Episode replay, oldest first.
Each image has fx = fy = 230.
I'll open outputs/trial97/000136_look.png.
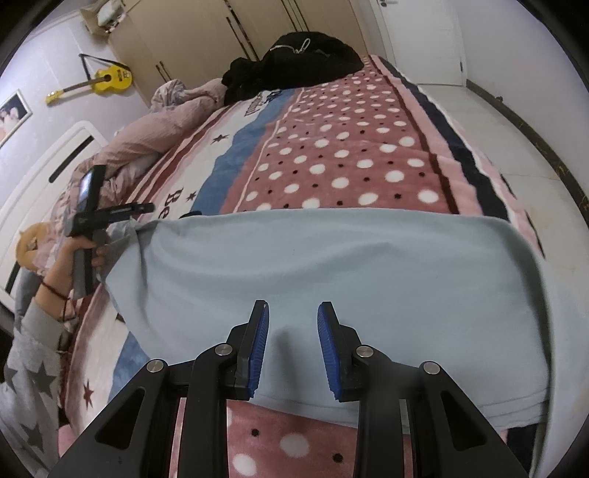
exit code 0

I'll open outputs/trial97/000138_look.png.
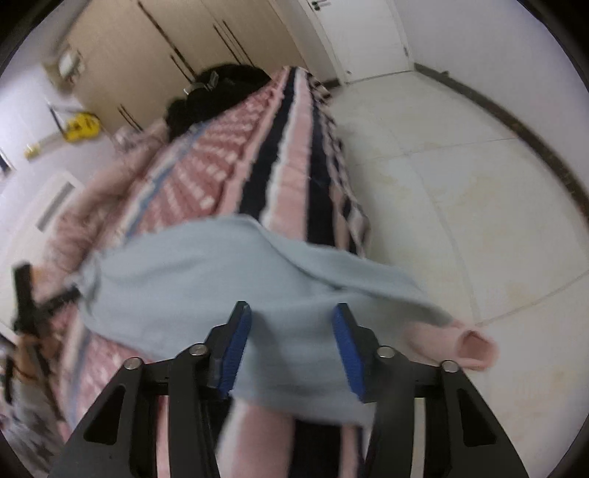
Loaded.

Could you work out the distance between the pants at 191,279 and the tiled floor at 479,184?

A straight line from the pants at 191,279 to the tiled floor at 479,184 would be 1008 mm long.

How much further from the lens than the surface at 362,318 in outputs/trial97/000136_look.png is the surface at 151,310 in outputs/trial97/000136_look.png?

Along the optical axis, the surface at 151,310 in outputs/trial97/000136_look.png lies beyond the surface at 362,318 in outputs/trial97/000136_look.png by 77 mm.

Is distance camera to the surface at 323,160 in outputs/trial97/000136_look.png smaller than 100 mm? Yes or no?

No

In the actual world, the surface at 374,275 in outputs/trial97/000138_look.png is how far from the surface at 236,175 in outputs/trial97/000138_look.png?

The actual distance between the surface at 374,275 in outputs/trial97/000138_look.png and the surface at 236,175 in outputs/trial97/000138_look.png is close to 225 mm.

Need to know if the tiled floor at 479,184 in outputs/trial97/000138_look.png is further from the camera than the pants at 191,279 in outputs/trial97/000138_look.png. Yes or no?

Yes

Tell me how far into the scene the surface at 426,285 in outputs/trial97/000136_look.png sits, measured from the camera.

In camera coordinates, the surface at 426,285 in outputs/trial97/000136_look.png has a depth of 129 mm.

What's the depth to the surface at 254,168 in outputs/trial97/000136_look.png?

Measured from the camera, the surface at 254,168 in outputs/trial97/000136_look.png is 333 mm away.

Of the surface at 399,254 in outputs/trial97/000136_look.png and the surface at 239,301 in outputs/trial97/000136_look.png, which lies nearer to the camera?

Of the surface at 399,254 in outputs/trial97/000136_look.png and the surface at 239,301 in outputs/trial97/000136_look.png, the one in front from the camera's view is the surface at 399,254 in outputs/trial97/000136_look.png.

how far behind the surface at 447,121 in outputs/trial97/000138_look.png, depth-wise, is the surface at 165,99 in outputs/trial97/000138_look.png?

The camera's distance to the surface at 165,99 in outputs/trial97/000138_look.png is greater than its distance to the surface at 447,121 in outputs/trial97/000138_look.png by 564 mm.

